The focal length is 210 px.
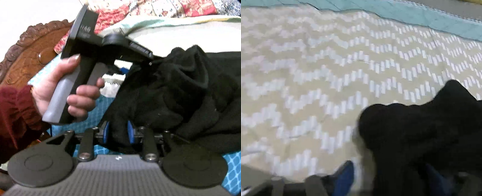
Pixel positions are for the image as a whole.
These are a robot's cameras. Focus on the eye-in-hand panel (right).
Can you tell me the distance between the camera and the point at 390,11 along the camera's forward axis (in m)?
0.342

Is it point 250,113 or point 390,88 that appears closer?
point 250,113

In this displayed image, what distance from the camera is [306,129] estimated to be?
0.577 feet

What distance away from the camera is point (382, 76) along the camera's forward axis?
0.770 ft

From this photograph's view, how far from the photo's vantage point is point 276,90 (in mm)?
191

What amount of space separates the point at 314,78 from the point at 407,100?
0.102 meters

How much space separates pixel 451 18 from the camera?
1.214 feet

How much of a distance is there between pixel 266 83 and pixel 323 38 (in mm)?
102

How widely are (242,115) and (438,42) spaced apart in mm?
284

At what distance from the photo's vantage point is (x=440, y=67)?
26.2 cm

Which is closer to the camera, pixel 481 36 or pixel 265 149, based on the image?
pixel 265 149

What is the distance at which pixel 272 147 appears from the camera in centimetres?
15.5

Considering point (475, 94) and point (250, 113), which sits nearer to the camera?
point (250, 113)

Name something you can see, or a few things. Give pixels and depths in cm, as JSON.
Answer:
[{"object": "zigzag-patterned bedspread", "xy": [303, 70], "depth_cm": 21.9}]

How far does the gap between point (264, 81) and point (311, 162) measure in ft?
0.320

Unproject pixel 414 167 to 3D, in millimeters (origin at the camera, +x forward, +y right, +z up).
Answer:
(134, 36, -48)

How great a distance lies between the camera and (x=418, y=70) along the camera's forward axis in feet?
0.828

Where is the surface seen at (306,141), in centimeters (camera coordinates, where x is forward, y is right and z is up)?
(16.8, -4.7, -3.5)
